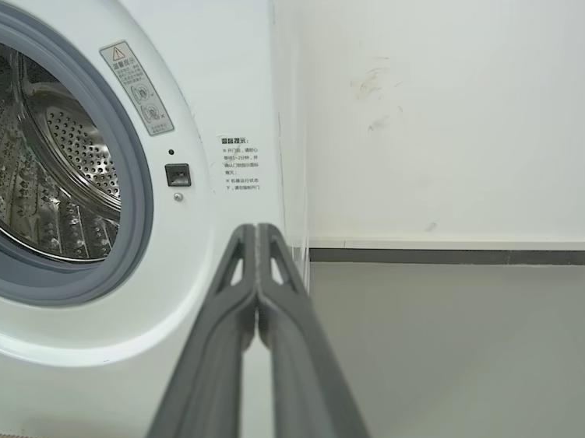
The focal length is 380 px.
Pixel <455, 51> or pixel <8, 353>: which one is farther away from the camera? Pixel <455, 51>.
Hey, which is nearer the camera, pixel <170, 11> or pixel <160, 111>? Pixel <170, 11>.
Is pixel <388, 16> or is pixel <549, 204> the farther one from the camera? Pixel <549, 204>.
